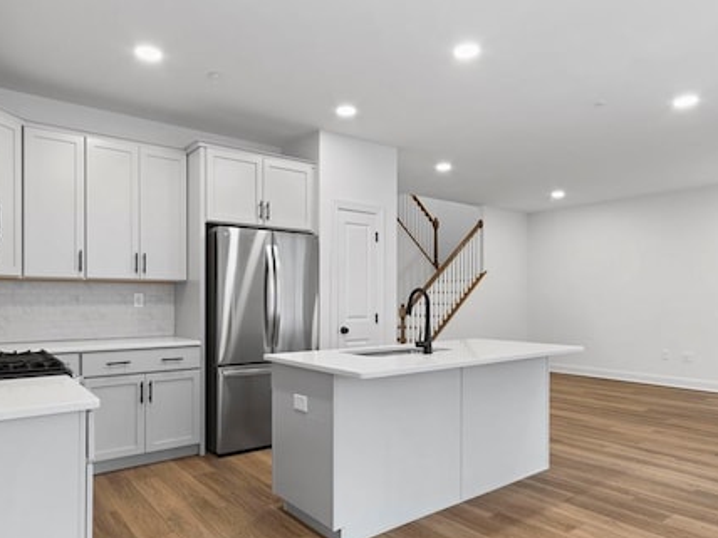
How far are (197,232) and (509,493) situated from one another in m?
2.98

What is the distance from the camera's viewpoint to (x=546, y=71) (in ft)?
11.7

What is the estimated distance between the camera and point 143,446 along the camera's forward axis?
3.73m

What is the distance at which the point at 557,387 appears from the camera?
7228mm

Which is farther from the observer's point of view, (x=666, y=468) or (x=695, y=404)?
(x=695, y=404)

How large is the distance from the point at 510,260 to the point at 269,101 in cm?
609

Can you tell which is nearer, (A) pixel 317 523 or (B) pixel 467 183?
(A) pixel 317 523

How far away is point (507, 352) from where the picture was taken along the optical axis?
3.20 m

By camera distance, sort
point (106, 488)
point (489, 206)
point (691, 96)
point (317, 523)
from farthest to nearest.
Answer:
1. point (489, 206)
2. point (691, 96)
3. point (106, 488)
4. point (317, 523)

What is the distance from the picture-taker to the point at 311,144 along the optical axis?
4872 millimetres

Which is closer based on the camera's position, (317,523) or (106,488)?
(317,523)

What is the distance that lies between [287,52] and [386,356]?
1939 mm

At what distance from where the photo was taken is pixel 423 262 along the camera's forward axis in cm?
892

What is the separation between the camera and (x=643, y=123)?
15.0ft

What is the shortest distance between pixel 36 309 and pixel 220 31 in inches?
97.5

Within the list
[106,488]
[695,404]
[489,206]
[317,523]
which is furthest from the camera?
[489,206]

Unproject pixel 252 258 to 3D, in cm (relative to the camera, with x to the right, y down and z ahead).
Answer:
(-86, -7, 424)

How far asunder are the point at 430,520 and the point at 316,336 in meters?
2.08

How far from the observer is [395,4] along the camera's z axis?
2763 millimetres

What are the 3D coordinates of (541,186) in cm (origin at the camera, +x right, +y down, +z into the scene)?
(247, -110, 722)

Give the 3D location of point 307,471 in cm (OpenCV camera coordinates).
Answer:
(-27, 106, 266)

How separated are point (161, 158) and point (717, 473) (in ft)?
15.8

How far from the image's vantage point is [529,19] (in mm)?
2901
